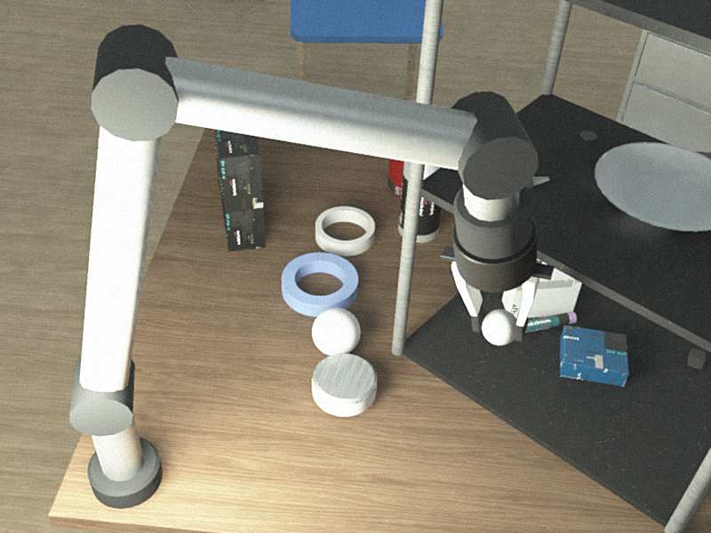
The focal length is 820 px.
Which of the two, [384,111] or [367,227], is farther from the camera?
[367,227]

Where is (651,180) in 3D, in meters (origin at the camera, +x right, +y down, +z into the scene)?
(0.351, -0.102, 0.972)

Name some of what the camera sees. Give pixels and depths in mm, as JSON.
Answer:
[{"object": "box", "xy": [594, 355], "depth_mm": 1109}, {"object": "plate", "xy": [659, 184], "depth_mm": 967}, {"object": "marker", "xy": [551, 322], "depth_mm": 1172}, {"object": "ball", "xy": [499, 327], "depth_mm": 887}]

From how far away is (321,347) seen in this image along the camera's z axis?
1.11 meters

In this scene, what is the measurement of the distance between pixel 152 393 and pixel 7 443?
3.000ft

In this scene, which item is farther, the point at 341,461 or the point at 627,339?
the point at 627,339

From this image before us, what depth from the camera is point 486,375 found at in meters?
1.11

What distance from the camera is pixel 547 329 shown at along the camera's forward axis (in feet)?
3.88

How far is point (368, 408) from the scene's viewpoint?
107.5 cm

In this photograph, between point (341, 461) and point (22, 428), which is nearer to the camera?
point (341, 461)

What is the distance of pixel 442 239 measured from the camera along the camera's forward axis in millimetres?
1335

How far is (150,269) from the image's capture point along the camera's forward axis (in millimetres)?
1259

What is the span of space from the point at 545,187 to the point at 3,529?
133.1 cm

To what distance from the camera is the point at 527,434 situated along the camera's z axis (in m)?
1.05

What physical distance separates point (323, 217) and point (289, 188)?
0.12m

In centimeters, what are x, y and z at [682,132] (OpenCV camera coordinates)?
(96.5, -39.5, 241.6)

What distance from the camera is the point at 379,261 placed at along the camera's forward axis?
1291mm

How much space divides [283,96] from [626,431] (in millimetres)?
678
